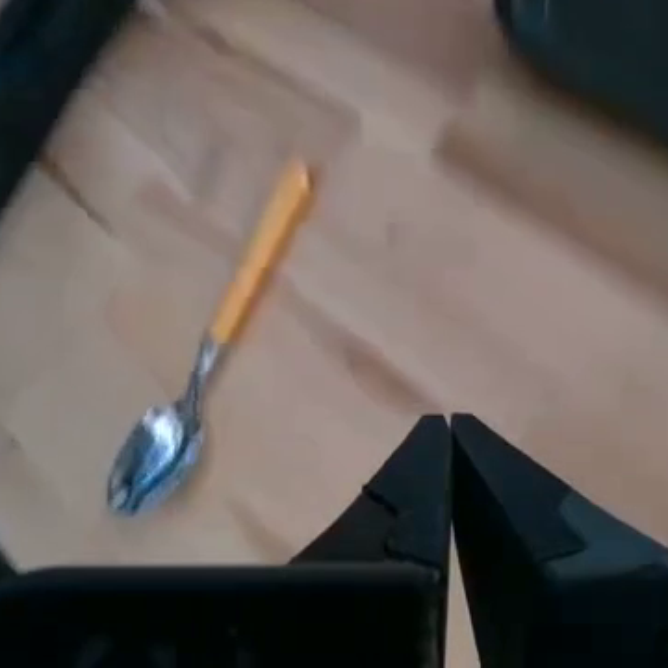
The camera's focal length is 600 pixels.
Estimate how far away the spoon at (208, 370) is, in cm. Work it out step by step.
Actual size ≈ 19.3 cm
Endpoints: (123, 514), (311, 196)
Apparent size = √((311 − 123)² + (514 − 196)²) = 369 px
Distance = focal length × actual size / apparent size = 600 × 19.3 / 369 = 31.4 cm
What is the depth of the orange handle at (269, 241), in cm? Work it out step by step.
Actual size ≈ 10.3 cm
Endpoints: (219, 343), (307, 167)
Apparent size = √((307 − 219)² + (343 − 167)²) = 197 px
Distance = focal length × actual size / apparent size = 600 × 10.3 / 197 = 31.4 cm
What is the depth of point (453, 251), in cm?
28.1
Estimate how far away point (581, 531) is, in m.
0.07
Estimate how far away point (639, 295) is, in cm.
25.1
